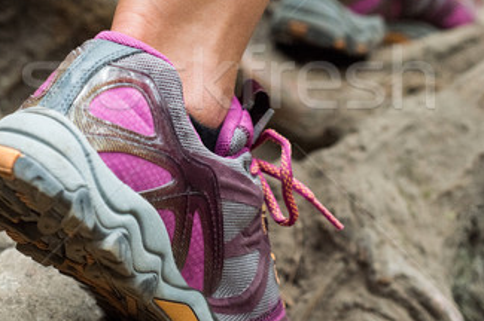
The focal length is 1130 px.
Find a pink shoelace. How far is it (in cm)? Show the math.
Position in the image: (286, 183)
Edges: (258, 138), (338, 229)
Span in pixels = √((338 − 258)² + (229 − 138)²) = 121 px
Physical span ≈ 7.9 cm
Distance from the camera = focal length × physical span ÷ span in pixels = 1130 × 7.9 ÷ 121 = 73.8 cm
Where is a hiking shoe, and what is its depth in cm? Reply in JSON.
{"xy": [151, 211], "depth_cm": 63.7}
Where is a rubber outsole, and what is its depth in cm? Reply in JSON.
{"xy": [106, 247], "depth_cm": 60.7}
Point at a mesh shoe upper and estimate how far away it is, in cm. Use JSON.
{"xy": [185, 185], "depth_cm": 66.5}
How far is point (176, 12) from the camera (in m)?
0.68
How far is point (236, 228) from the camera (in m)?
0.70
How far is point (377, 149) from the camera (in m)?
0.98
